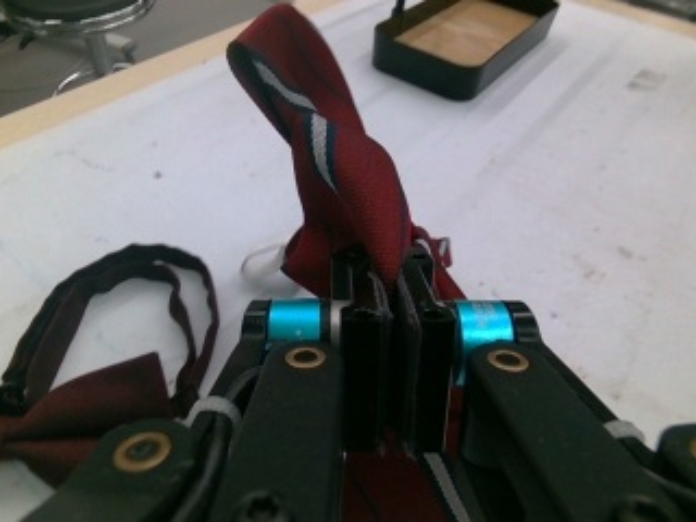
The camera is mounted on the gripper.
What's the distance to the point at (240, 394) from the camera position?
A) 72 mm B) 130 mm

A

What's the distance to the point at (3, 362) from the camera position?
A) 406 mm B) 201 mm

B

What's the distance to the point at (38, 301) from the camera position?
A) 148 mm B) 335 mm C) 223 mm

C

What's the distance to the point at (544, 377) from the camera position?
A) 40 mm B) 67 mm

B

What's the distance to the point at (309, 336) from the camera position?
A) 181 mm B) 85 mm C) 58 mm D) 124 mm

B

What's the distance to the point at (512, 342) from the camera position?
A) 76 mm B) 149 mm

A

